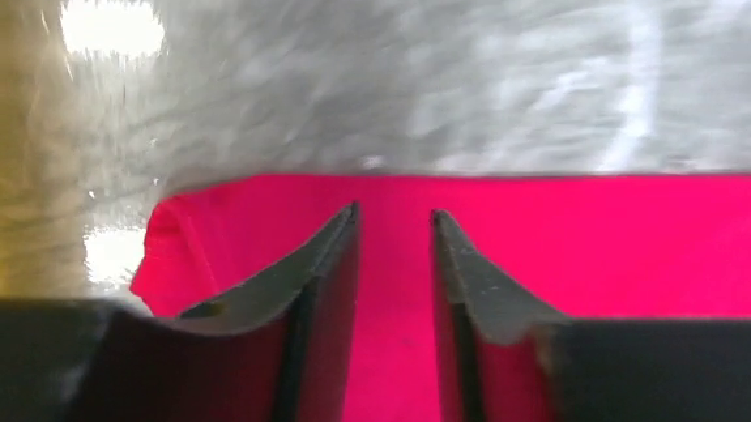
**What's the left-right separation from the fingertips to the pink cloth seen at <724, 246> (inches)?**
7.5 inches right or so.

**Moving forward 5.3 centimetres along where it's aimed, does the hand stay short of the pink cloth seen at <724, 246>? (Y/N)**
Y.

